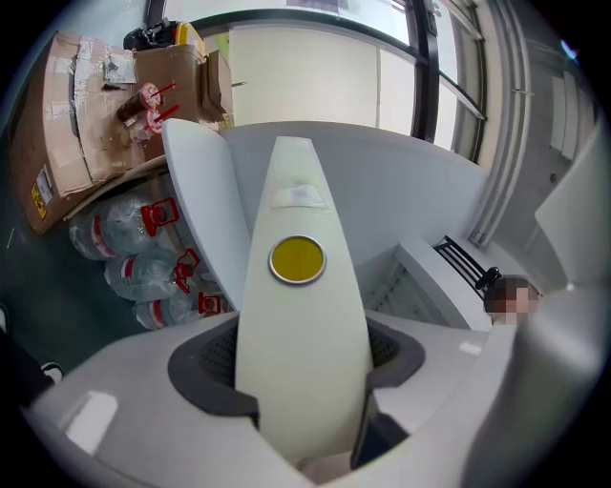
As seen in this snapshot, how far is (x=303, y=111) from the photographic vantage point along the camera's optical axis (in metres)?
0.87

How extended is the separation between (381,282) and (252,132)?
2.50 meters

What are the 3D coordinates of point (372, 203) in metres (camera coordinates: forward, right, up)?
(1.162, 0.588, 0.333)

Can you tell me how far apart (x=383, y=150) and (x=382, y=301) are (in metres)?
2.54

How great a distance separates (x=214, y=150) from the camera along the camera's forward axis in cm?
45.4

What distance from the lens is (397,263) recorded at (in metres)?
1.77

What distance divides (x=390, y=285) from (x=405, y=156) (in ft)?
6.32

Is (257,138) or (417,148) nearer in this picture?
(257,138)

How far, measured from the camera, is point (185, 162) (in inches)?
10.45

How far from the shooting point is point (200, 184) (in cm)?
34.2

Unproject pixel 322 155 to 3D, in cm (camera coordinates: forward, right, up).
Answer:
(84.3, 11.1, 55.3)

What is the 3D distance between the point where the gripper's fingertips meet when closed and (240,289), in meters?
0.56

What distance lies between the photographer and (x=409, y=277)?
5.963 feet

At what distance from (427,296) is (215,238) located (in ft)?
7.68

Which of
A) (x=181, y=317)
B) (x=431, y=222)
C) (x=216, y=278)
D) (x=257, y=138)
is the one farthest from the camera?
(x=431, y=222)

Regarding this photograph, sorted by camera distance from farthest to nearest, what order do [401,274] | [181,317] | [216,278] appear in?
[401,274]
[181,317]
[216,278]

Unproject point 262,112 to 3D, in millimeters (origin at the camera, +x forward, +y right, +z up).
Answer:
(819, -311, 940)

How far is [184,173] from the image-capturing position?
0.26 metres

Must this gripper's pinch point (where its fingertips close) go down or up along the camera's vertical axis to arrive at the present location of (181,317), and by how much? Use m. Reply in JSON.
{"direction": "down", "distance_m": 0.322}

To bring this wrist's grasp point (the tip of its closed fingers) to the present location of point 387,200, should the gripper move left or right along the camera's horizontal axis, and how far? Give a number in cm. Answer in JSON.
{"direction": "right", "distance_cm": 73.5}

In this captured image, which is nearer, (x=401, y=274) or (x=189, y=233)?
(x=189, y=233)

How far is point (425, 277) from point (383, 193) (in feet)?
3.41

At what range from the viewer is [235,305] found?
1.511ft

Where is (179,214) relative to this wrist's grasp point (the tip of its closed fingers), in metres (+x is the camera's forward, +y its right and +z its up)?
(0.394, -0.554, 0.170)

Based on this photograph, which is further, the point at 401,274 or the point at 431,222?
the point at 401,274

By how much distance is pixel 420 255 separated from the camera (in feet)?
4.71

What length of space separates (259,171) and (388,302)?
2.76 m
